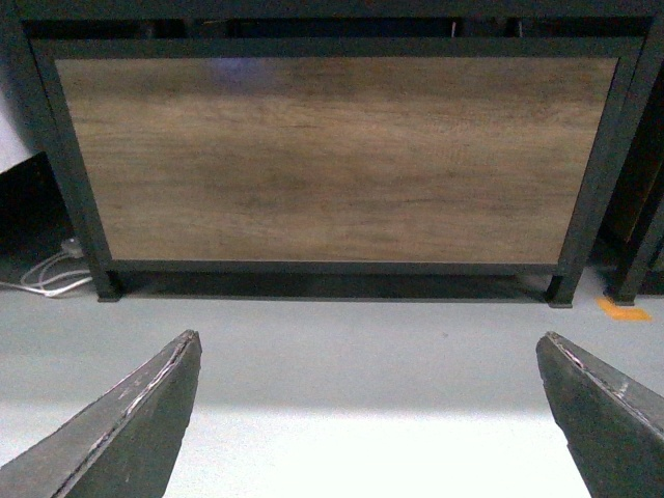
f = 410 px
> The spot at <167, 397> vs the wood panel seen at <332, 156>, which is nearer the lens?
That would be the spot at <167, 397>.
> Say the depth of the spot at <84, 446>.
About 2.5 in from the camera.
> Give me the range from the camera to the spot at <118, 239>.
Its depth is about 34.2 in.
> i need the depth for the spot at <240, 165>
That's 30.4 in.
> Tell me the distance between the camera and the spot at <616, 462>.
3.0 in.
> What distance is there between the wood panel seen at <332, 156> and the spot at <430, 174>?
It's about 7.3 in.
